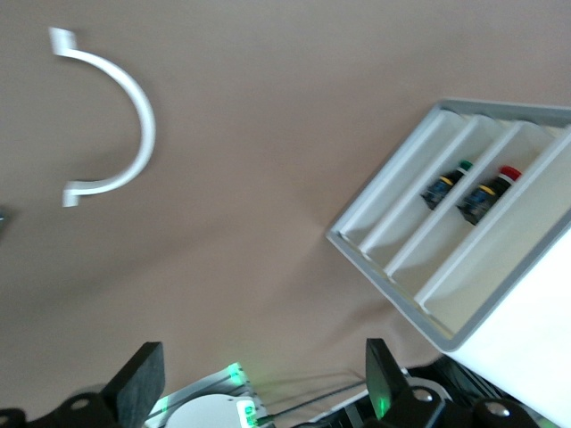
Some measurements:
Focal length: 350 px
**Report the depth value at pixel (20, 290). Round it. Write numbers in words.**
Forty-six centimetres.

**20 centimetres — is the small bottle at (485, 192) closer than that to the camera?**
Nope.

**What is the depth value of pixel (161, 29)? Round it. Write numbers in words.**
Thirty-nine centimetres.

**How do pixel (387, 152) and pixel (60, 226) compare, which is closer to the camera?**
Pixel (60, 226).

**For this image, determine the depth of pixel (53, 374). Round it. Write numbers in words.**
Fifty-two centimetres.

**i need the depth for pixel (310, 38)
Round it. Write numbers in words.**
Forty-five centimetres.

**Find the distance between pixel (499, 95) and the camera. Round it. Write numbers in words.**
Fifty-seven centimetres.

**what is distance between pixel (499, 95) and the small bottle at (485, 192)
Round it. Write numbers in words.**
Twenty-six centimetres.

